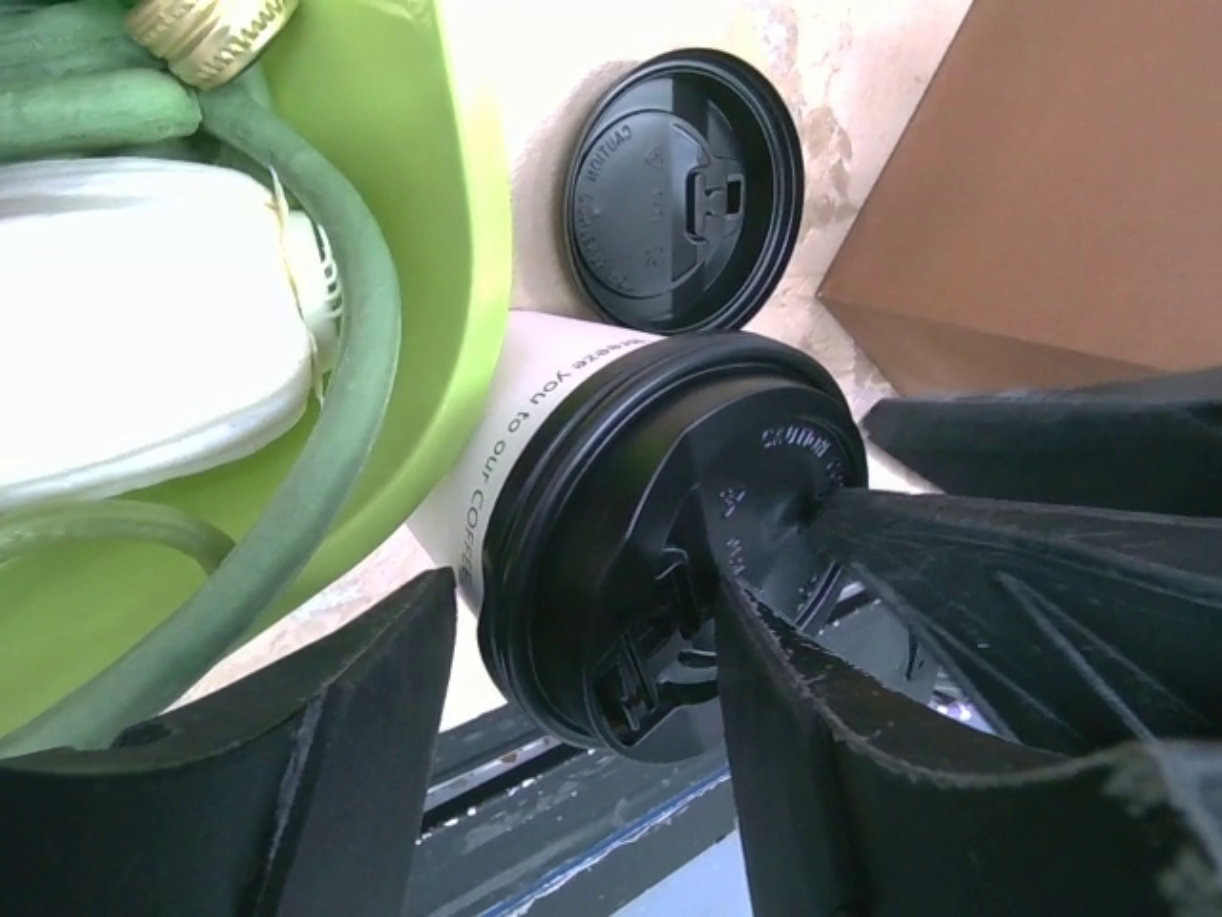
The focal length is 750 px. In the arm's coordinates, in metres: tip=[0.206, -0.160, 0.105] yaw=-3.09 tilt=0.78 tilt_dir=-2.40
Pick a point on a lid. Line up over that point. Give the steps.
Lid: pixel (684, 172)
Spot straight below the gripper: (582, 588)
Offset right in the image ≈ 0.103 m
Offset up in the image ≈ 0.077 m
Image right, in the arm's axes = (cos(yaw), sin(yaw)) = (cos(-3.09), sin(-3.09)) = (-0.999, -0.052)
Image up, in the arm's axes = (-sin(yaw), cos(yaw)) = (0.052, -0.999)
Move = offset right × image right + offset up × image up = 0.103 × (-0.999, -0.052) + 0.077 × (0.052, -0.999) = (-0.099, -0.082) m
Goal = tip + move = (0.206, -0.160) + (-0.099, -0.082) = (0.107, -0.242) m
Distance to move = √((-0.099)² + (-0.082)²) = 0.129 m
Lined up to begin with (within 0.02 m)? 0.129 ≥ 0.02, so no
